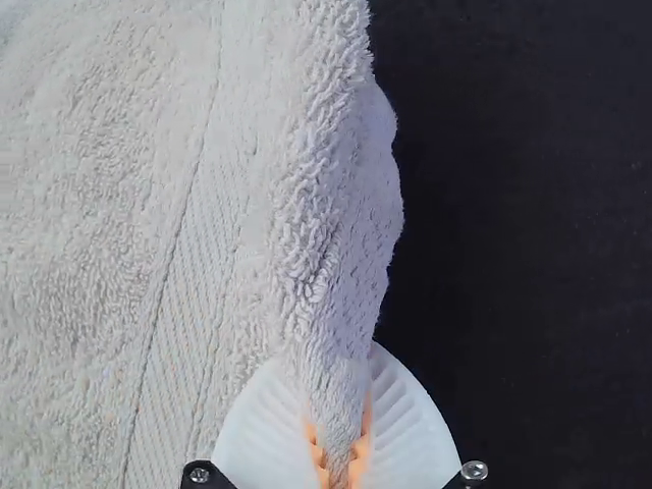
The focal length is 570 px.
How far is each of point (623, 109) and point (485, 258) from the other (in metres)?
0.06

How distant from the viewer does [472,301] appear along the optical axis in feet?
0.42

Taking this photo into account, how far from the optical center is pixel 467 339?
0.411ft

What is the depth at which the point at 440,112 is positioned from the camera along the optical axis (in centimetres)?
14.0

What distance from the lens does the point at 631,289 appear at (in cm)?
12.1

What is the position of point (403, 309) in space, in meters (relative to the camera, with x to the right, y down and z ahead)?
(0.016, 0.012, 0.129)

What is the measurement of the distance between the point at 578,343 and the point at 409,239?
4.9 cm

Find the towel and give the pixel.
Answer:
(332, 234)

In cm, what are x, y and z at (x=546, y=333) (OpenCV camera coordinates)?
(5.0, 1.8, 12.2)

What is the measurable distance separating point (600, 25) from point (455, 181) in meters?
0.07

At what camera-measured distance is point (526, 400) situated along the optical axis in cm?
11.9

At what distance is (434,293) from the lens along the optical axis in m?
0.13

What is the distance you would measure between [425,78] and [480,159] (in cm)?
2.8

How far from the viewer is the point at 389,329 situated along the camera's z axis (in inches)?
5.08

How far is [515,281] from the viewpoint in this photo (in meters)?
0.13
